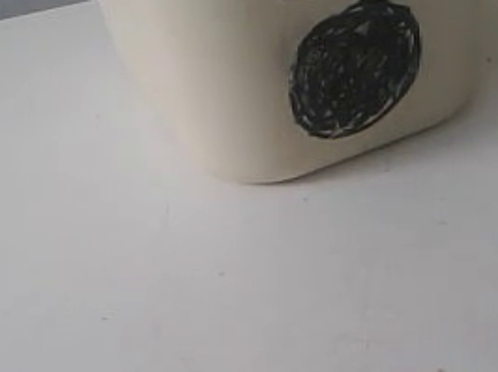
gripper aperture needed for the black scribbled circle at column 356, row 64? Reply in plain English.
67 mm
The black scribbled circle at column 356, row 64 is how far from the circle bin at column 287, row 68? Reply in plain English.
approx 34 mm
